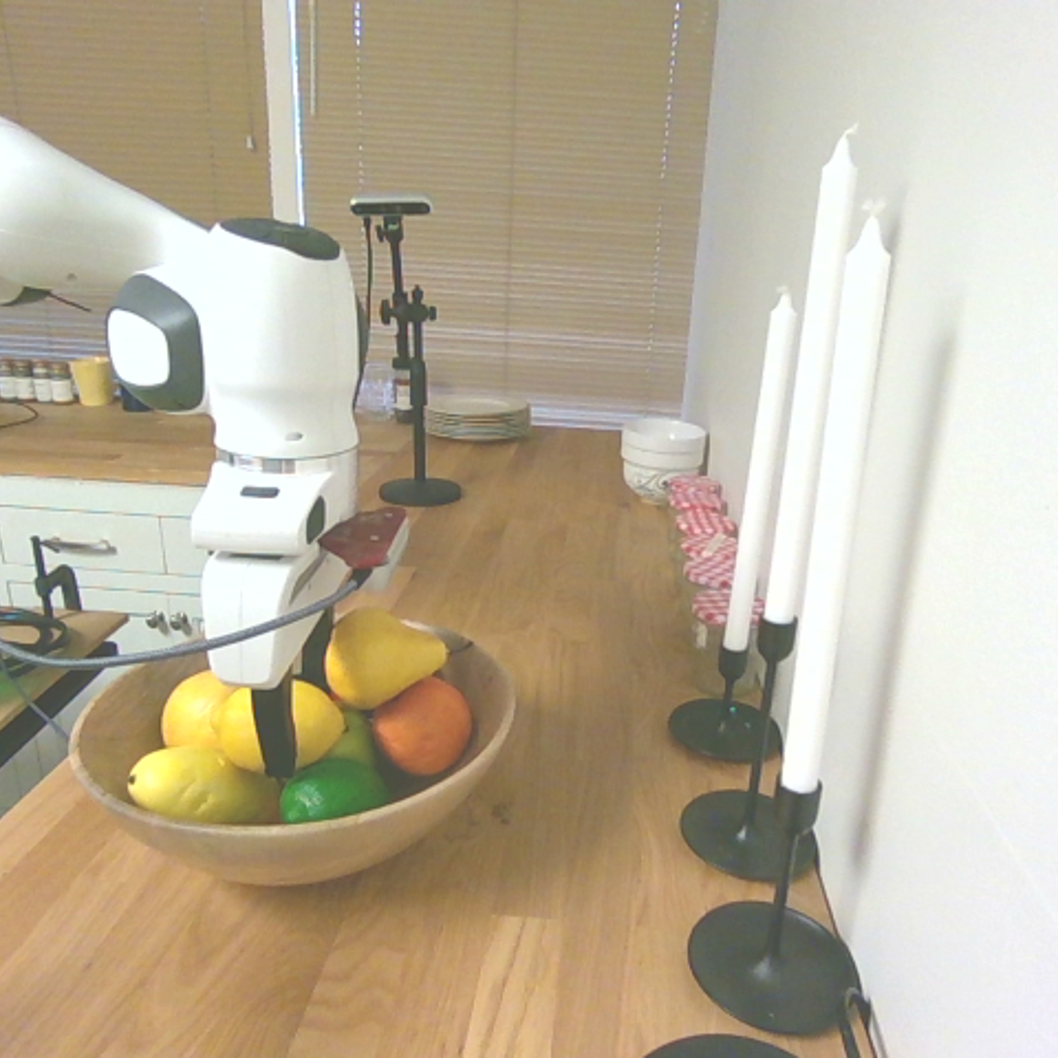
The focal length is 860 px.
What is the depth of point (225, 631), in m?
0.483
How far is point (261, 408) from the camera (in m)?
0.500
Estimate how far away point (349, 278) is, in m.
0.509
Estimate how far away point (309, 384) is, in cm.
49.9
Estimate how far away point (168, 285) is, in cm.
51.6
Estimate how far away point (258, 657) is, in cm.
48.6
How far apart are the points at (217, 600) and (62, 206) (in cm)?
35.8
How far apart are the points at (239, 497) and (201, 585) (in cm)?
5.4
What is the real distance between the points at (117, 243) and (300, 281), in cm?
27.5
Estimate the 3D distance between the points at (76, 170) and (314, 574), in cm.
36.4
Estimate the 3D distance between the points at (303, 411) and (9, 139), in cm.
35.2
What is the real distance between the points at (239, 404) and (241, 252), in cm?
8.5
